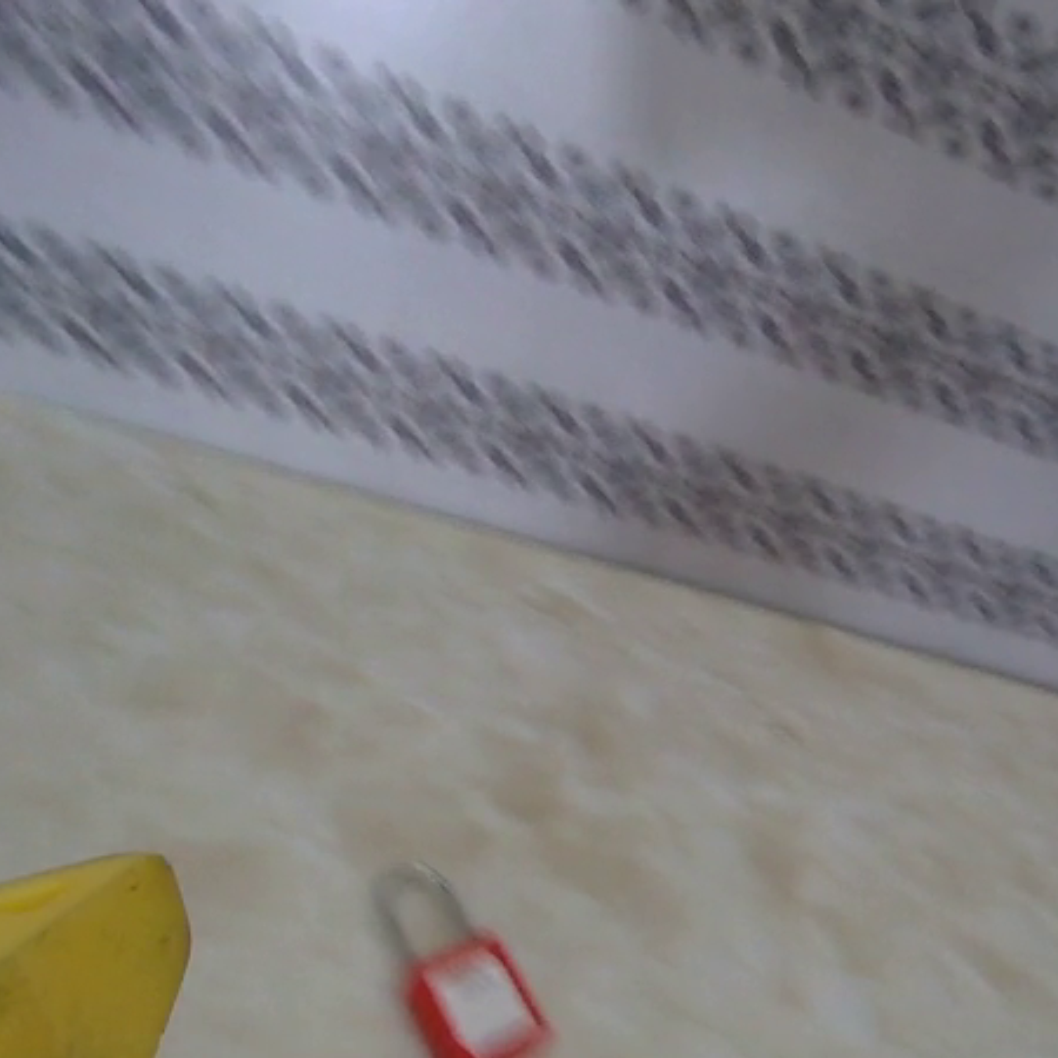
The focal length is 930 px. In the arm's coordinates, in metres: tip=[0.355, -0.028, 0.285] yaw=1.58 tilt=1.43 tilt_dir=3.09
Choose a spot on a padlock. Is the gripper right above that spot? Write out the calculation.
Padlock: at (466, 1007)
Where the gripper would land: below the picture
Gap right in the picture ≈ 0.035 m
Gap up in the picture ≈ 0.130 m
Picture right, in the arm's axes = (cos(yaw), sin(yaw)) = (cos(1.58), sin(1.58)) = (-0.009, 1.000)
Picture up, in the arm's axes = (-sin(yaw), cos(yaw)) = (-1.000, -0.009)
Move = gap right × picture right + gap up × picture up = 0.035 × (-0.009, 1.000) + 0.130 × (-1.000, -0.009) = (-0.130, 0.034) m
Goal = tip + move = (0.355, -0.028) + (-0.130, 0.034) = (0.225, 0.006) m
Distance to move = √((-0.130)² + 0.034²) = 0.134 m
Lined up (within 0.02 m)? 0.134 ≥ 0.02, so no
